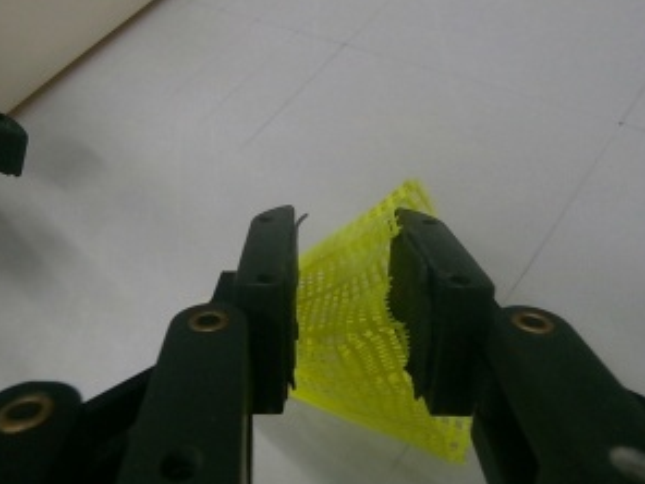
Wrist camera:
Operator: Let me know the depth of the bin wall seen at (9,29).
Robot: The bin wall seen at (9,29) sits about 22.7 cm away.
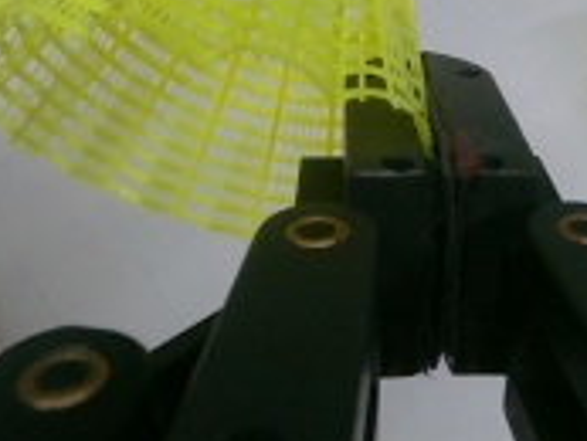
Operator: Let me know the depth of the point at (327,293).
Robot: The point at (327,293) sits about 7.0 cm away.
